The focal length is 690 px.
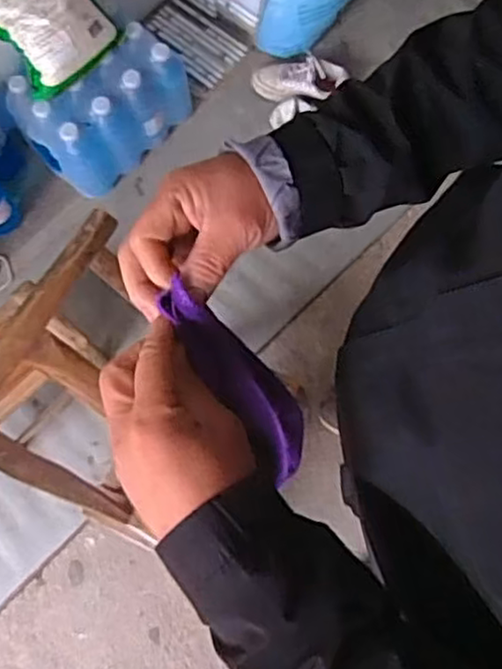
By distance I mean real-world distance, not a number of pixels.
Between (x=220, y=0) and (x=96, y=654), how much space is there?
155.7 cm

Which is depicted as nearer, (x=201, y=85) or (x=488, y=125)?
(x=488, y=125)

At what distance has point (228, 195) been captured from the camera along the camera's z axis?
1.408 feet

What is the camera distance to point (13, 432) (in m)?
1.541

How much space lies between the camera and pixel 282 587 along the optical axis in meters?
0.368

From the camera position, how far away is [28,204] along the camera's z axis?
172.7 centimetres

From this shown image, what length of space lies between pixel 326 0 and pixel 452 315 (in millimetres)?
1542

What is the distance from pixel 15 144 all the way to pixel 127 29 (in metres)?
0.446

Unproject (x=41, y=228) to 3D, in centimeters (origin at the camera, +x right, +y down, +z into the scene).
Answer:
(-53.9, -28.4, 173.1)

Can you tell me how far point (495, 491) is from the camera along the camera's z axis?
0.312 metres

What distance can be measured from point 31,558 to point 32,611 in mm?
100

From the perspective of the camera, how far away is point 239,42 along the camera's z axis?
1.784 metres

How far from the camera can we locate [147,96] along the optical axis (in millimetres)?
1542

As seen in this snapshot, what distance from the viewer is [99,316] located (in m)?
1.629

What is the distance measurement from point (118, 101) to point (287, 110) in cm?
44.3

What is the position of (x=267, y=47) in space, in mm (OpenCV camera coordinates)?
(42, -766, 1742)

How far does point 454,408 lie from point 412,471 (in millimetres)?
51

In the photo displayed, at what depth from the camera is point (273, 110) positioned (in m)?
1.733

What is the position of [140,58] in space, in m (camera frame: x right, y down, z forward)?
(-0.253, -0.639, 1.500)
